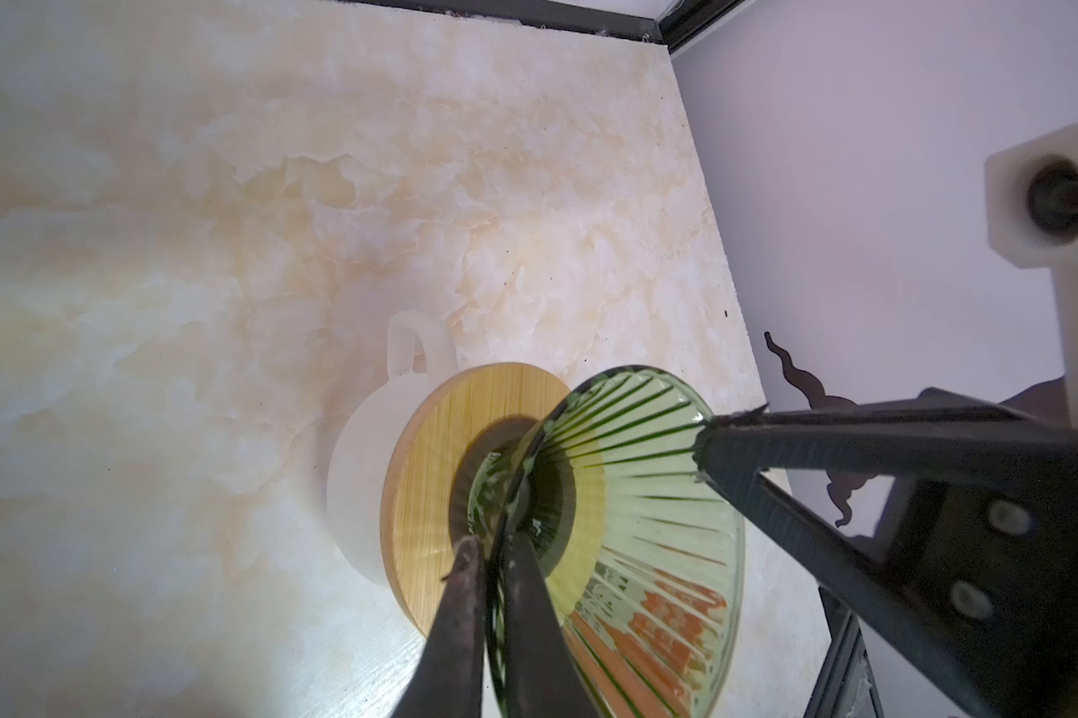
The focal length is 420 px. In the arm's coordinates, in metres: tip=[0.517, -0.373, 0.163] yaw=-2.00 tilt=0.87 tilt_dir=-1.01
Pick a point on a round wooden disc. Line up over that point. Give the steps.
Round wooden disc: at (486, 395)
Where the gripper would land: (404, 527)
Error right in the picture: about 0.030 m
Error up in the picture: about 0.041 m
Picture right, in the arm's axes = (cos(yaw), sin(yaw)) = (cos(-2.00), sin(-2.00)) = (-0.416, -0.909)
Picture up, in the arm's axes = (-sin(yaw), cos(yaw)) = (0.909, -0.416)
Move = error right * picture right + error up * picture up = 0.030 * (-0.416, -0.909) + 0.041 * (0.909, -0.416) = (0.025, -0.044) m
Goal = tip + move = (0.517, -0.373) + (0.025, -0.044) = (0.542, -0.417) m
Distance to move = sqrt(0.025^2 + (-0.044)^2) = 0.051 m
Already lined up (within 0.02 m)? 0.051 >= 0.02, so no
